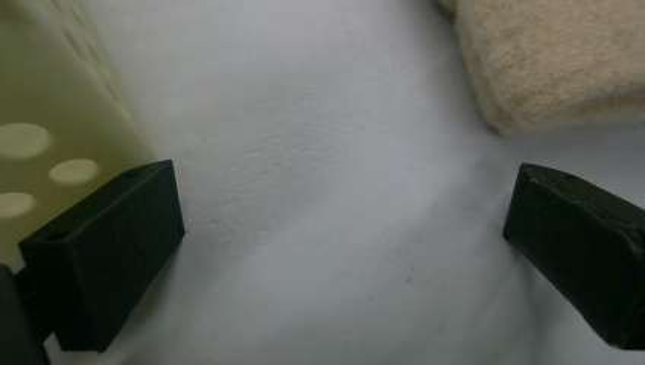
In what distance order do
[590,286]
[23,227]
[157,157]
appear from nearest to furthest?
[590,286], [23,227], [157,157]

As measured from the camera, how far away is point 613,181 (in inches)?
4.14

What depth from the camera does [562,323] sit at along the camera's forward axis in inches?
3.44

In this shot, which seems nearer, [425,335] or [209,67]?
[425,335]

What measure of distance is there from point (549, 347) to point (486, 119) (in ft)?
0.231

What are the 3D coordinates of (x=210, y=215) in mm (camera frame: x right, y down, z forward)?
(-33, 10, 97)

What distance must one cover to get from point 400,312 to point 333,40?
0.323 feet

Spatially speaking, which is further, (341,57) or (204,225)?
(341,57)

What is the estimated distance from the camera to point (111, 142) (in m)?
0.080

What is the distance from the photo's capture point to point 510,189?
0.103m

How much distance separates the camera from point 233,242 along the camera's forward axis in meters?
0.094

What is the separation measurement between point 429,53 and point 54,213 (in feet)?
0.426

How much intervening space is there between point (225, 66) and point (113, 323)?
9.0 cm

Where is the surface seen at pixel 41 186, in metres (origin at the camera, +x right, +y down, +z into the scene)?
(-0.067, 0.001, 0.078)

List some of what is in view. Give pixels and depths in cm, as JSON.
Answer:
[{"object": "cuff", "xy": [549, 63], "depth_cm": 9.6}]

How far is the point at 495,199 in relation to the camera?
101 millimetres

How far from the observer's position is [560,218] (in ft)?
0.225

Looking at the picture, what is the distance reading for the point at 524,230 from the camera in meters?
0.079
